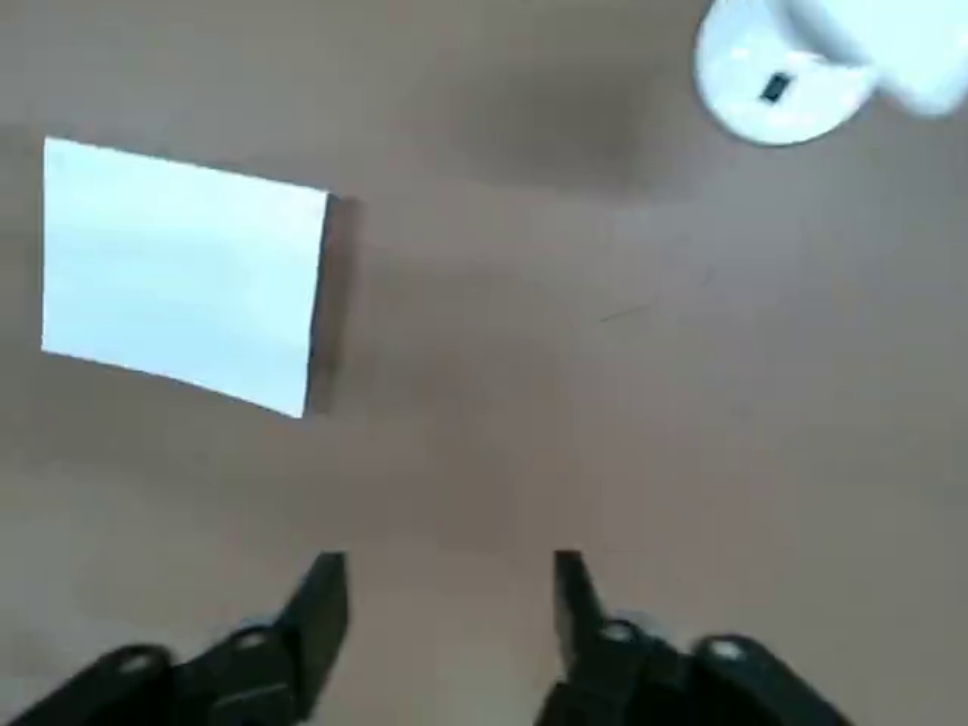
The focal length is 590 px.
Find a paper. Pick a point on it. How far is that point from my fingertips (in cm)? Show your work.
Where the fingertips would meet: pixel (453, 570), depth ≈ 15.6 cm
Paper: pixel (183, 265), depth ≈ 56.2 cm
Forward = object depth − fingertip depth = 56.2 − 15.6 = 40.6 cm
Right of the fingertips ≈ -28.3 cm
Down from the fingertips ≈ -15.1 cm
Total distance = √(forward² + right² + down²) = √(40.6² + (-28.3)² + (-15.1)²) = 51.7 cm
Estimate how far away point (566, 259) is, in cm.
52.2
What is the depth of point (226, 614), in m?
0.649
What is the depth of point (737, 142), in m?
0.484
